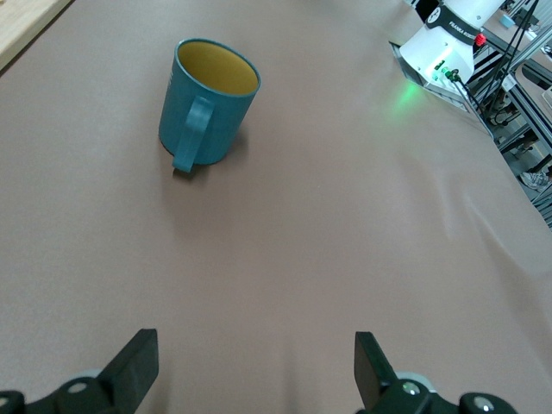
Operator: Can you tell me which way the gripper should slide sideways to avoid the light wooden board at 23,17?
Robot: right
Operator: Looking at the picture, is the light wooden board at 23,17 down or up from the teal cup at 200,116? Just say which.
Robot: up
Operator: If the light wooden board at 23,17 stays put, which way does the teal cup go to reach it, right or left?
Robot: left
